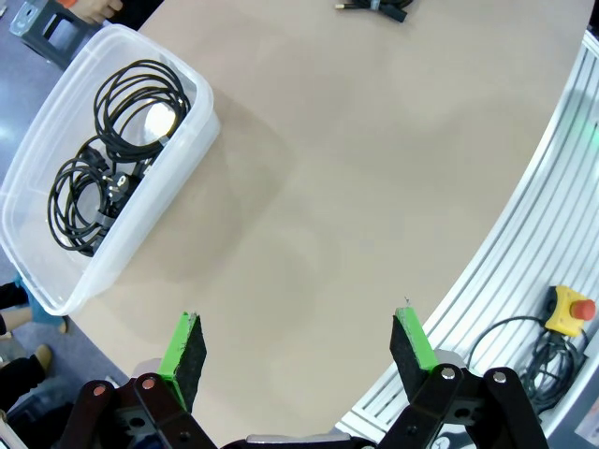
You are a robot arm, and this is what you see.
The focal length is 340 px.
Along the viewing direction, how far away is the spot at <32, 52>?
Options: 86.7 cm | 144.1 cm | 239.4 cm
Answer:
144.1 cm
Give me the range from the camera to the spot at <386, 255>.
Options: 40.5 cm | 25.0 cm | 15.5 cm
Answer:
40.5 cm
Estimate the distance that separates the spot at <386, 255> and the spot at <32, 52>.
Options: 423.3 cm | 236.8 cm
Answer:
236.8 cm
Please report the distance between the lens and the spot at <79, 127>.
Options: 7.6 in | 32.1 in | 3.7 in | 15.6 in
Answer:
15.6 in
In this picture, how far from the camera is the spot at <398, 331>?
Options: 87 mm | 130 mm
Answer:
130 mm
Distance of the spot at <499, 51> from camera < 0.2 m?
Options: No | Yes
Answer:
No
